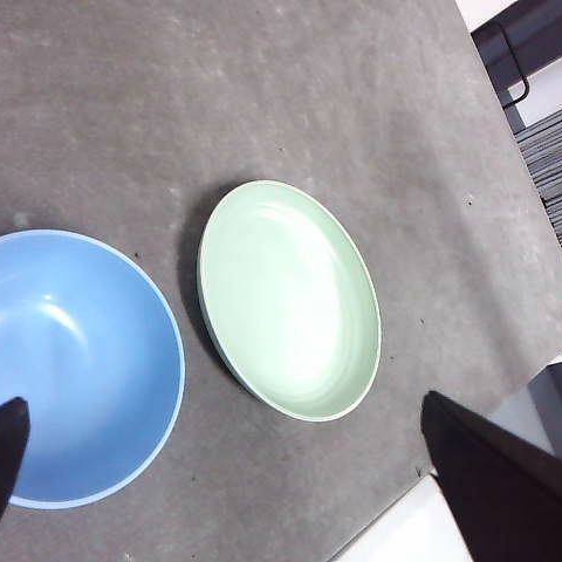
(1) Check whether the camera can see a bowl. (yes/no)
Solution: yes
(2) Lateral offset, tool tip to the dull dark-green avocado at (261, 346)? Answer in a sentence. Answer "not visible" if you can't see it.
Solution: not visible
